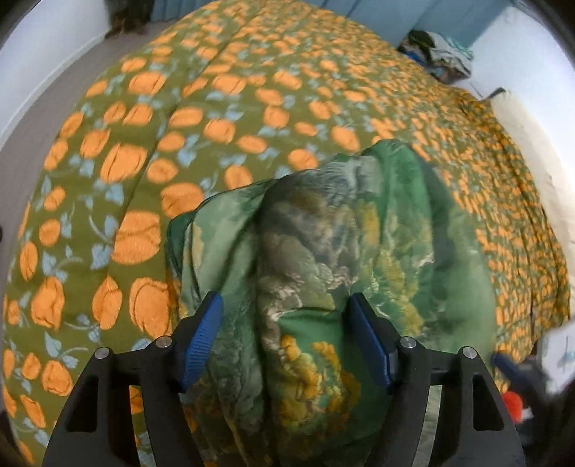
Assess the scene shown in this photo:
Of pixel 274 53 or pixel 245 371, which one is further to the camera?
pixel 274 53

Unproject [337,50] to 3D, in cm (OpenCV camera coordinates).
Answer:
(14.5, -52.6, 48.5)

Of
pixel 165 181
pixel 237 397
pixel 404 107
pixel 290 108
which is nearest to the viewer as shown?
pixel 237 397

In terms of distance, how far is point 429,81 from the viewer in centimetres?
94.3

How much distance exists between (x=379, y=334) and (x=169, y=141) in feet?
0.754

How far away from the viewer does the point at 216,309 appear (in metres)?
0.092

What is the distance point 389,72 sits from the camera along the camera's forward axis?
1.951ft

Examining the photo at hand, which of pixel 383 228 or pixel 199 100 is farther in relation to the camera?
pixel 199 100

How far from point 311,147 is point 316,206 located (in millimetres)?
166

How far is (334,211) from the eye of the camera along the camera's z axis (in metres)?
0.112

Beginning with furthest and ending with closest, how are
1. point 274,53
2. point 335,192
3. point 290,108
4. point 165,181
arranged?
point 274,53 > point 290,108 > point 165,181 > point 335,192

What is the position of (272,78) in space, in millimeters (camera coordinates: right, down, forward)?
(-21, -236, 288)

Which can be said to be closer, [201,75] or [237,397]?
[237,397]

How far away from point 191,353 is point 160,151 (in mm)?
190

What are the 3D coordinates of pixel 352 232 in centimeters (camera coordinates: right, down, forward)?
(3.2, -0.1, 11.1)

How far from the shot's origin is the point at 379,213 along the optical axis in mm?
123

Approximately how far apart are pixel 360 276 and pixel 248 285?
5.7 centimetres

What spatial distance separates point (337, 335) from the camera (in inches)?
3.62

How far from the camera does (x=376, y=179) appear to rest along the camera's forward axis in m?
0.132

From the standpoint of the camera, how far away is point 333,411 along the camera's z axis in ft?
0.247

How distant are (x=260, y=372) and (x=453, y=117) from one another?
123.0cm

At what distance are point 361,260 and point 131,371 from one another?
0.367 feet

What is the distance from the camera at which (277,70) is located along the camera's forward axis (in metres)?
0.308
